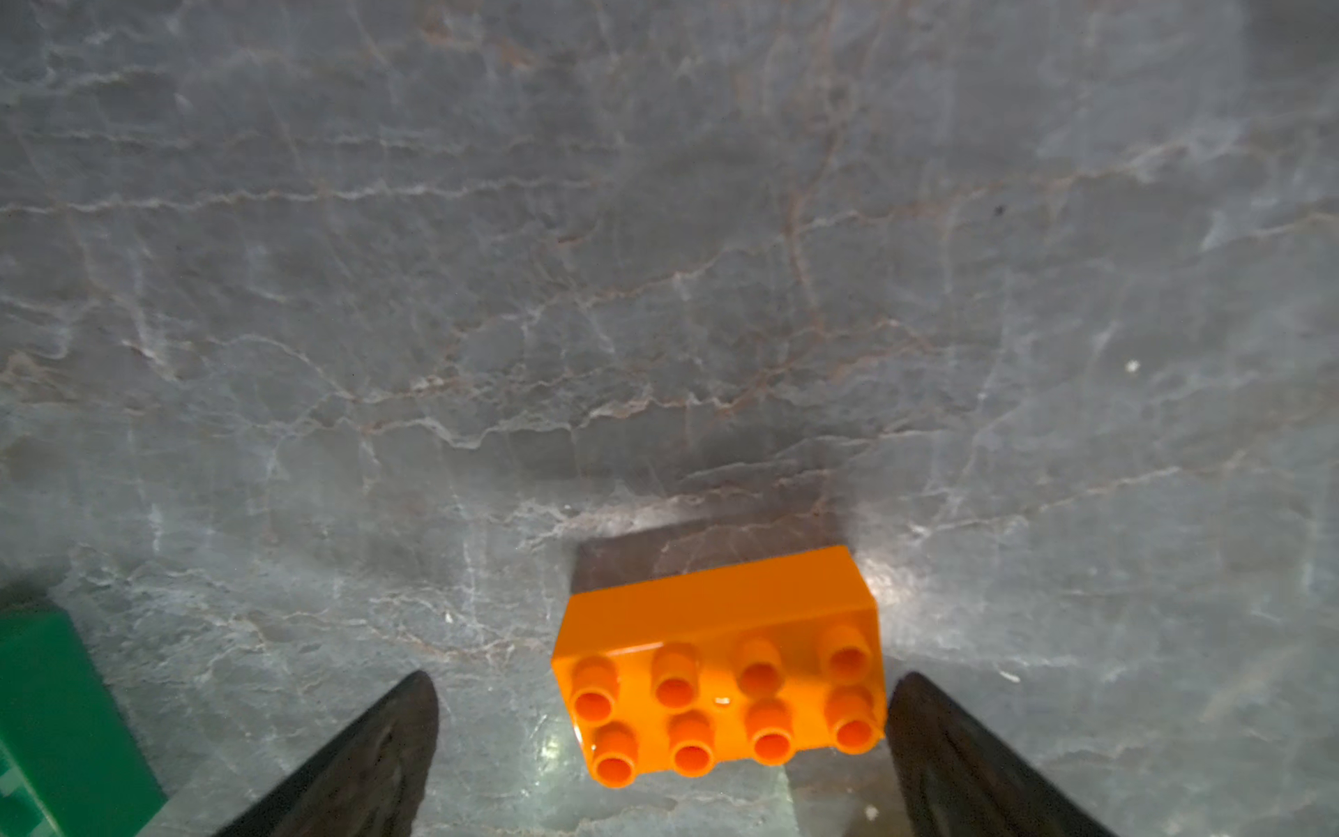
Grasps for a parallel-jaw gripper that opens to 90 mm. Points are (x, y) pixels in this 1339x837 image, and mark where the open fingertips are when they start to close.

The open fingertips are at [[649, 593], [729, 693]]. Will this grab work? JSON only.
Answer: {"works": false, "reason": "too_narrow"}

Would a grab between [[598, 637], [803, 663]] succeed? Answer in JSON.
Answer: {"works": false, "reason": "too_narrow"}

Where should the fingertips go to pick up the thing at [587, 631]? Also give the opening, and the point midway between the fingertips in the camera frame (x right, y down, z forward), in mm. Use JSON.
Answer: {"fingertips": [[505, 613], [890, 686]], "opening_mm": 88, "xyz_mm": [8, 47, 105]}

